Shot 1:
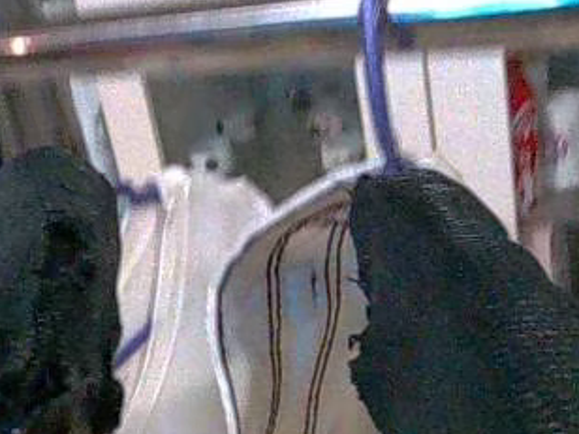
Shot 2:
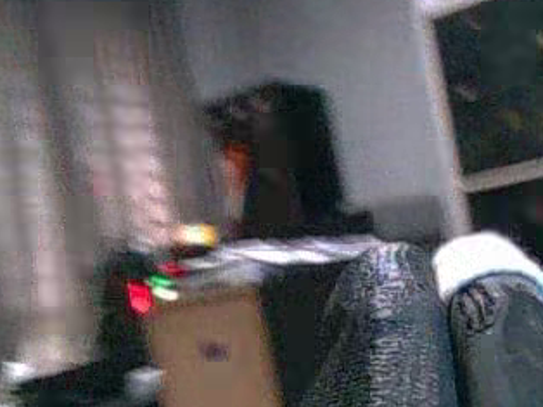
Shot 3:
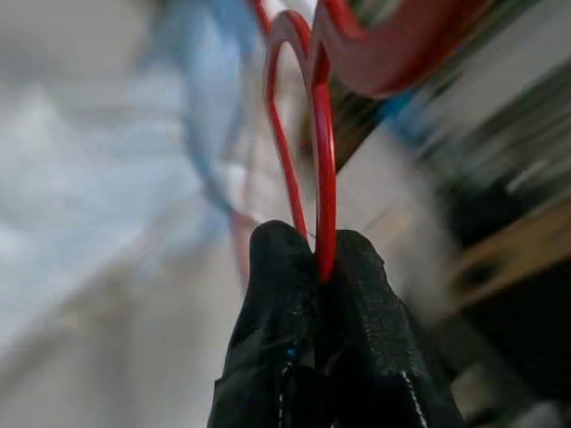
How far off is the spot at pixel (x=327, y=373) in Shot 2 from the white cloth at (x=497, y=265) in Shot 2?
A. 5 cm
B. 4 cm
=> B
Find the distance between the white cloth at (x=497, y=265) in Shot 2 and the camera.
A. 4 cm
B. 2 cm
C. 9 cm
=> C
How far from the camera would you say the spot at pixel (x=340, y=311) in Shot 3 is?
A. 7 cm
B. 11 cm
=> A
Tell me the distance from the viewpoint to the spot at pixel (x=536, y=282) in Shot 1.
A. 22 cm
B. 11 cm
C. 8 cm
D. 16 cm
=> C
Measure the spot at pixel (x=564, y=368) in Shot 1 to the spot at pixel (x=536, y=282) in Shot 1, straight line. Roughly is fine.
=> 1 cm
